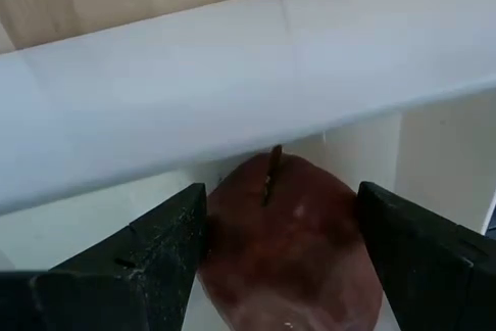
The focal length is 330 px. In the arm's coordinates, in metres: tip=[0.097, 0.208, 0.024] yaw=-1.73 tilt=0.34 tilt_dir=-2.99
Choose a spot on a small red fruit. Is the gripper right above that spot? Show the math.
Small red fruit: at (285, 239)
Going straight down, the gripper lands at: (292, 204)
Error right in the picture ~ -0.005 m
Error up in the picture ~ 0.003 m
Picture right, in the arm's axes = (cos(yaw), sin(yaw)) = (cos(-1.73), sin(-1.73)) = (-0.159, -0.987)
Picture up, in the arm's axes = (-sin(yaw), cos(yaw)) = (0.987, -0.159)
Move = error right * picture right + error up * picture up = -0.005 * (-0.159, -0.987) + 0.003 * (0.987, -0.159) = (0.004, 0.004) m
Goal = tip + move = (0.097, 0.208) + (0.004, 0.004) = (0.101, 0.212) m
Distance to move = sqrt(0.004**2 + 0.004**2) = 0.006 m
Lined up (within 0.02 m)? 0.006 < 0.02, so yes
